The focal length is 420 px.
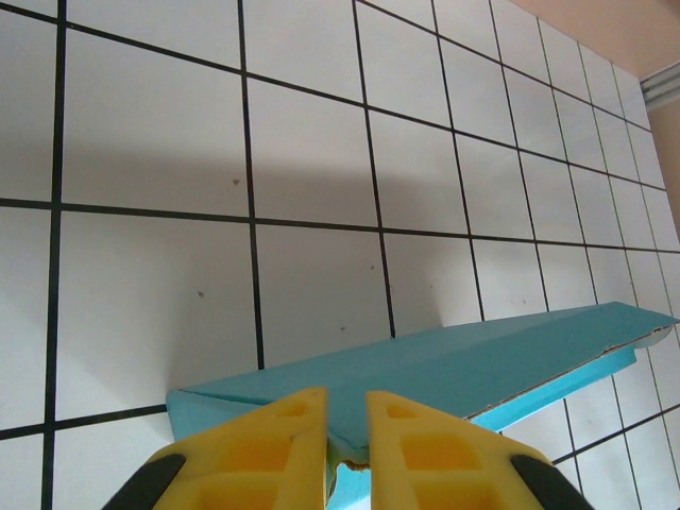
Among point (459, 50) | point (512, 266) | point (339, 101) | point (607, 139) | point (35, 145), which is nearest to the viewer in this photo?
point (35, 145)

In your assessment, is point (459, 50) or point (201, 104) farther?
point (459, 50)

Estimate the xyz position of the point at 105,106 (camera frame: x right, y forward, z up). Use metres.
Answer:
(-0.123, 0.221, 0.080)

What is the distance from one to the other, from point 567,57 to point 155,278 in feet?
1.944

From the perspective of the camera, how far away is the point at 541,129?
47.5 cm

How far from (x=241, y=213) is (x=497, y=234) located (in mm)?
246

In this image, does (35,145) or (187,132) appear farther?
(187,132)

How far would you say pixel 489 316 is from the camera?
1.169ft

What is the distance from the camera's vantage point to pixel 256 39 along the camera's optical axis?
0.930 feet

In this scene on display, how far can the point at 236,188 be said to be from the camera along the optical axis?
0.830ft

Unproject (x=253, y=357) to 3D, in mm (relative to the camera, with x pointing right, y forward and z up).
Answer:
(-48, 237, -57)

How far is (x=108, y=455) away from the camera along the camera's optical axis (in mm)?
191

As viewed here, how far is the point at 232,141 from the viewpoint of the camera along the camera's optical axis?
258mm

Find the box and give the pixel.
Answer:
(478, 362)

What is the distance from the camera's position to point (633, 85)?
0.671 metres

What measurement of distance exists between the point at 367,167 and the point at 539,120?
277mm

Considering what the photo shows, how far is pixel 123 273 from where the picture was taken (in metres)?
0.210

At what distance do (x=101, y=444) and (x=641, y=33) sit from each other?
767 millimetres
